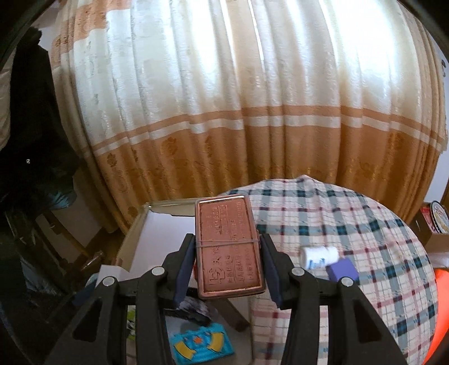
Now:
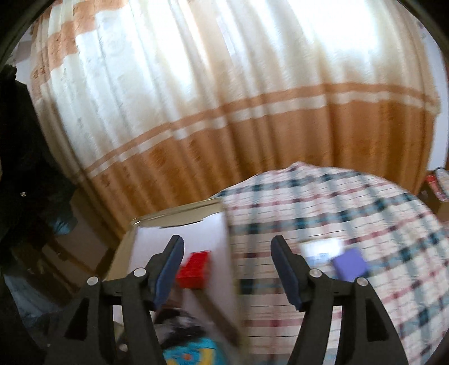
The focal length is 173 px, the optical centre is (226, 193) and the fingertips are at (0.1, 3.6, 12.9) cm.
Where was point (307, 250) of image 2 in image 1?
[307, 255]
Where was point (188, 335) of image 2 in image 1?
[198, 320]
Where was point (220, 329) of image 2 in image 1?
[229, 315]
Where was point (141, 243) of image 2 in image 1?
[149, 228]
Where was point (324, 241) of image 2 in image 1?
[322, 249]
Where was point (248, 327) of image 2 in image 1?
[252, 316]
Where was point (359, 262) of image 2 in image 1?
[350, 271]
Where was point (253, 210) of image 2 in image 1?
[260, 213]
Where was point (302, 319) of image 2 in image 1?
[290, 315]
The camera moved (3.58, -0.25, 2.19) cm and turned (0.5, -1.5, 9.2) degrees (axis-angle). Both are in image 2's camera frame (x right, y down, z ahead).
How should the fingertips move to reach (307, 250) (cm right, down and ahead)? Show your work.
Same point in image 1: (307, 255)
Lens distortion: too large to triangulate
Depth ≈ 18.8 cm
Right of the camera ≈ 10.0 cm
Down from the camera ≈ 7.1 cm
Offset = (right, down, depth) − fingertips = (10.0, 7.1, 18.8) − (0.1, 3.6, 12.9) = (9.9, 3.5, 5.9) cm
Between the fingers? no
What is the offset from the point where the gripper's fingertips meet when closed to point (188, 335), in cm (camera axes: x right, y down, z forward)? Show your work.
Same point in image 1: (198, 320)
Lens distortion: too large to triangulate
Depth ≈ 13.4 cm
Right of the camera ≈ -4.1 cm
Down from the camera ≈ 15.2 cm
Offset = (right, down, depth) − fingertips = (-4.1, 15.2, 13.4) − (0.1, 3.6, 12.9) = (-4.2, 11.6, 0.5) cm
Between the fingers? no
